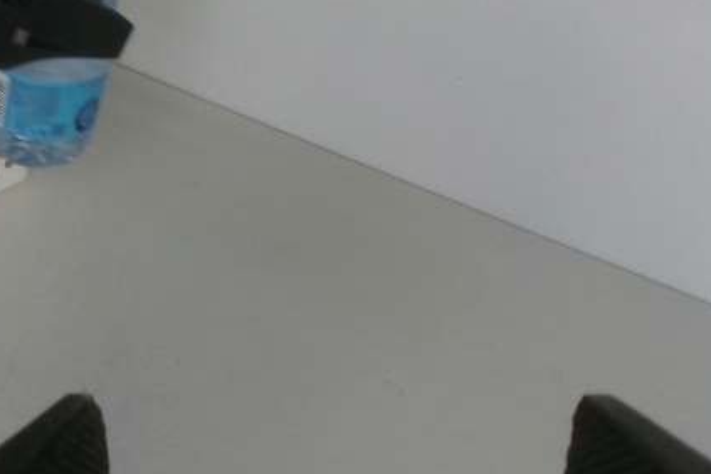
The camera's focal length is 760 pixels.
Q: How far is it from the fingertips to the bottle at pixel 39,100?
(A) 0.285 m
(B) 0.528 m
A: A
